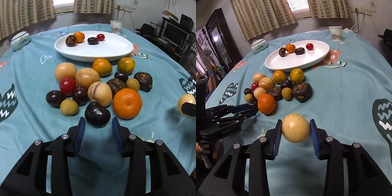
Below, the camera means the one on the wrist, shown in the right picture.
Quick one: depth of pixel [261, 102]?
About 186 mm
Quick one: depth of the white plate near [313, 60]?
About 240 mm
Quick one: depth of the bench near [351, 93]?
About 173 mm
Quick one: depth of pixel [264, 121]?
About 200 mm
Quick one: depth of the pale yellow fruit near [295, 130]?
About 98 mm
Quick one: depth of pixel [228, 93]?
About 352 mm
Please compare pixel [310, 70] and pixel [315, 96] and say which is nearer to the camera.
Pixel [315, 96]
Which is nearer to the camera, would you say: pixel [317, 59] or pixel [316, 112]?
Pixel [316, 112]
